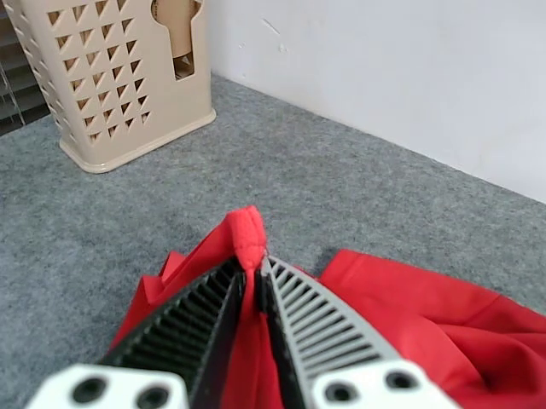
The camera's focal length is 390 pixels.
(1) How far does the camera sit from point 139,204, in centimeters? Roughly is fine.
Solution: It's roughly 32 cm from the lens.
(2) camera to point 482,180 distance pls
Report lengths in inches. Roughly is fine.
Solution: Roughly 16 in.
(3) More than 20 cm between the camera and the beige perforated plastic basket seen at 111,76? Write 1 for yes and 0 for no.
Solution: 1
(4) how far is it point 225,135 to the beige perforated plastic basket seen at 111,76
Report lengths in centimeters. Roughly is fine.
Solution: That's roughly 12 cm.
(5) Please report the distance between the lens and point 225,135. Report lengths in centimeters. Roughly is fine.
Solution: It's 40 cm away.
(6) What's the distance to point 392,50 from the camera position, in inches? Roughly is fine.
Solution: 15 in.
